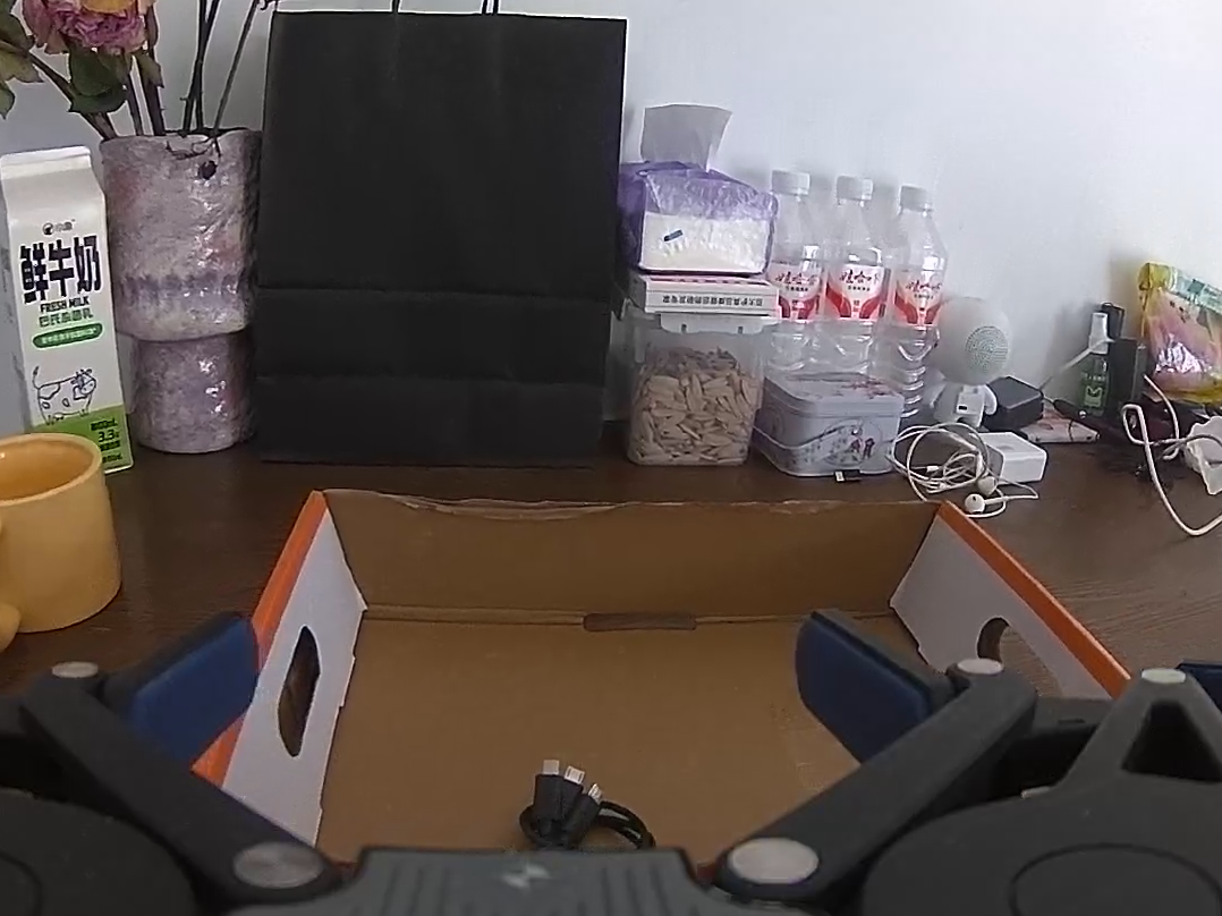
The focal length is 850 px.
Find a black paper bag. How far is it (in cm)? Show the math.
Pixel: (435, 203)
Edges: (261, 171), (614, 186)
Size in the image = sqrt((614 - 261)^2 + (186 - 171)^2) = 353 px
Actual size ≈ 24.7 cm
Distance = focal length * actual size / size in the image = 850 * 24.7 / 353 = 59.5 cm
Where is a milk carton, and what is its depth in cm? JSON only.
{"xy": [58, 269], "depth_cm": 50.5}
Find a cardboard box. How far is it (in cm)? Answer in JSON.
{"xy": [442, 647], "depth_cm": 39.9}
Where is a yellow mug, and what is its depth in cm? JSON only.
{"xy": [26, 515], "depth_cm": 35.5}
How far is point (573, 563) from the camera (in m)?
0.417
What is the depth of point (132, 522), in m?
0.501
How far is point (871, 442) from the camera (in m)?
0.633
